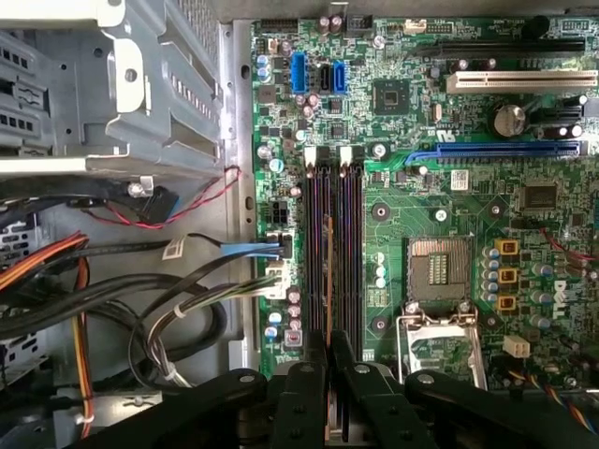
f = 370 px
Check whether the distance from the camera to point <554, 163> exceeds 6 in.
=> yes
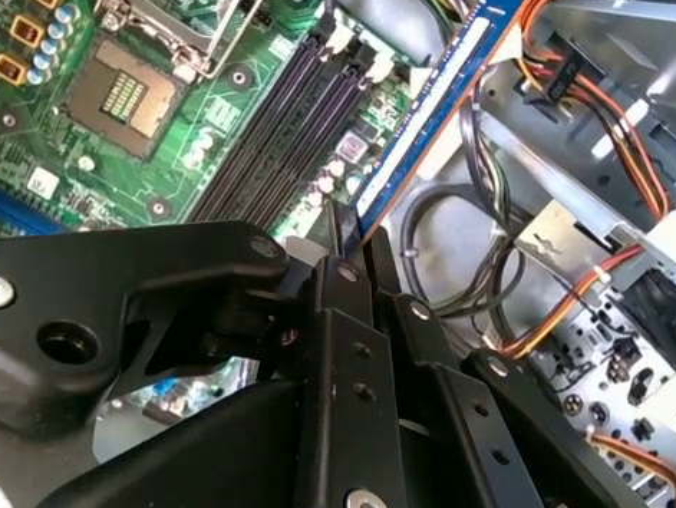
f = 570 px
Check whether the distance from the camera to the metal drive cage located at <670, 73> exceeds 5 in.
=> yes
